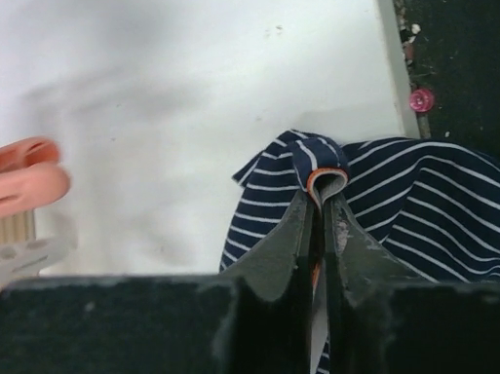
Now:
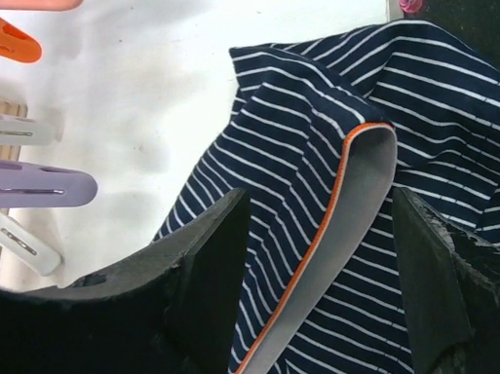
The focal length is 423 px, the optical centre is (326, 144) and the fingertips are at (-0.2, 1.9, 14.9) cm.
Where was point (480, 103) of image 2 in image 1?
out of view
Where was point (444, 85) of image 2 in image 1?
[487, 223]
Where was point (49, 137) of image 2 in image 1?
[65, 249]
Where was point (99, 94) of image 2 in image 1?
[105, 195]
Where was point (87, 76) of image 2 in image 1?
[85, 176]
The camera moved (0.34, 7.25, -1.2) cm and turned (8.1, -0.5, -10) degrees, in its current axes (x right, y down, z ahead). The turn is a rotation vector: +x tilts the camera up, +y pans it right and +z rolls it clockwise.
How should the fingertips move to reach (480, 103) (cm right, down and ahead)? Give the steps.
Match in image 1: out of view, so can't triangulate
Depth by eye ≈ 13.3 cm
Right of the camera = (x - centre x) × depth / focal length = (480 - 326) × 13.3 / 423 = 4.8 cm
Down from the camera = (y - centre y) × depth / focal length = (103 - 144) × 13.3 / 423 = -1.3 cm
Offset = (right, down, depth) - fingertips = (4.8, -1.3, 13.3) - (-0.2, 1.9, 14.9) = (5.0, -3.2, -1.6) cm
Is that point where the fingertips would close? no
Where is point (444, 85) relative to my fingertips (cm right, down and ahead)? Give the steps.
Match in image 1: (487, 223)
Lens distortion: small
With the camera's turn undone = (487, 223) rotated by (-8.1, 0.5, 10) degrees = (476, 316)
Disparity in y = 316 - 85 = 231 px
Pixels from centre = 316 - 144 = 172 px
Depth = (focal length × move down - pixels from centre × move ahead) / disparity = (423 × 7.25 - 172 × (-1.2)) / 231 = (3066.75 - (-206.4)) / 231 = 3273.15 / 231 = 14.2 cm
Right of the camera = (x - centre x) × depth / focal length = (444 - 326) × 14.2 / 423 = 4.0 cm
Down from the camera = (y - centre y) × depth / focal length = (85 - 144) × 14.2 / 423 = -2.0 cm
Offset = (right, down, depth) - fingertips = (4.0, -2.0, 14.2) - (-0.2, 1.9, 14.9) = (4.2, -3.9, -0.7) cm
Is that point where the fingertips would close? no
